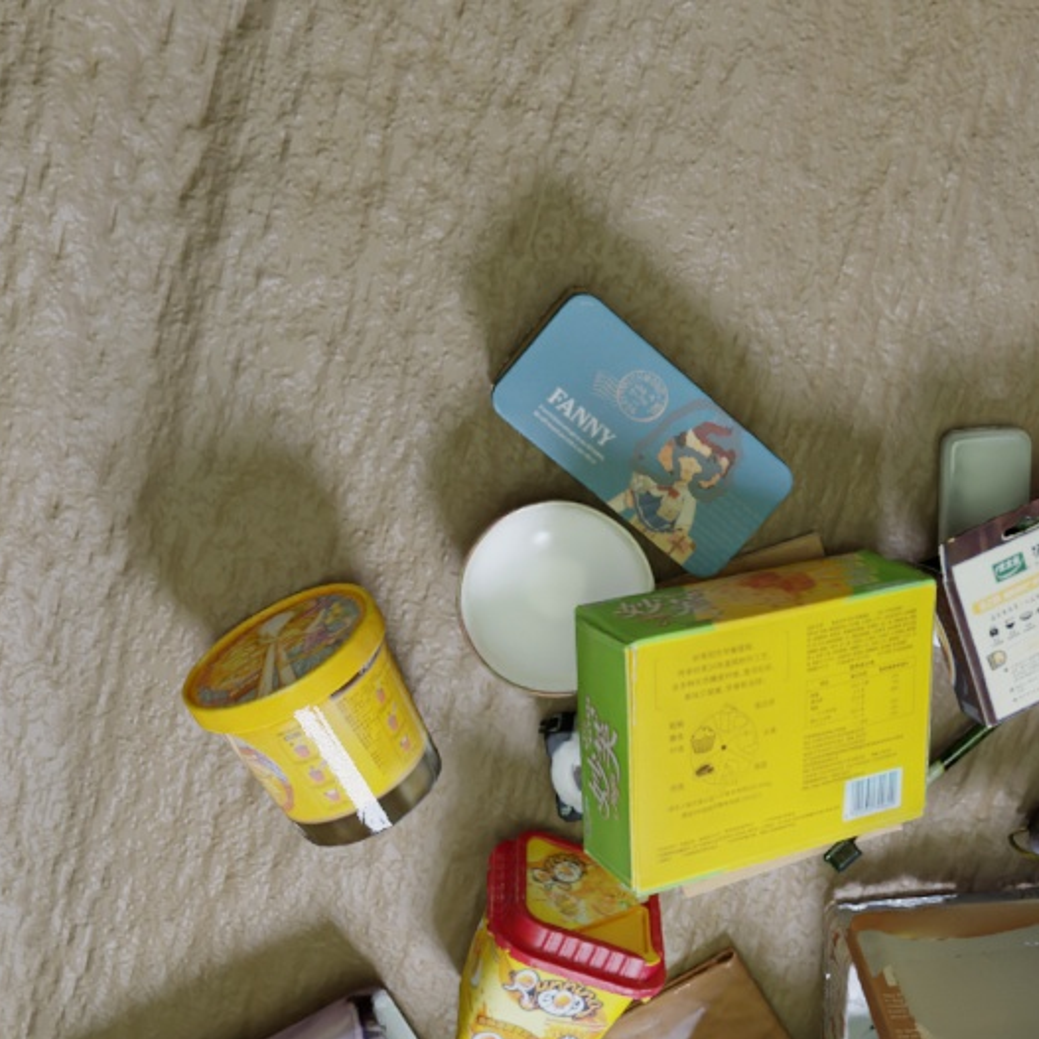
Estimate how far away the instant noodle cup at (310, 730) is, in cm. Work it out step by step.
Endpoints: (255, 614), (387, 830)
Actual size ≈ 14.5 cm
Size in pixels = √((387 - 255)² + (830 - 614)²) = 253 px
Focal length ≈ 1810 px
Distance from the camera = focal length × actual size / size in pixels = 1810 × 14.5 / 253 = 103.7 cm
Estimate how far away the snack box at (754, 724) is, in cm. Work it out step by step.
Endpoints: (577, 722), (931, 722)
Actual size ≈ 20.6 cm
Size in pixels = 931 - 577 = 354 px
Distance from the camera = focal length × actual size / size in pixels = 1810 × 20.6 / 354 = 105.3 cm
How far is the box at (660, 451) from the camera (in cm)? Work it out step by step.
Endpoints: (530, 342), (755, 533)
Actual size ≈ 16.8 cm
Size in pixels = √((755 - 530)² + (533 - 342)²) = 295 px
Distance from the camera = focal length × actual size / size in pixels = 1810 × 16.8 / 295 = 103.1 cm
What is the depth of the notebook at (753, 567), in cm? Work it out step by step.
Endpoints: (797, 536), (744, 882)
Actual size ≈ 22.0 cm
Size in pixels = √((797 - 744)² + (882 - 536)²) = 350 px
Distance from the camera = focal length × actual size / size in pixels = 1810 × 22.0 / 350 = 113.8 cm
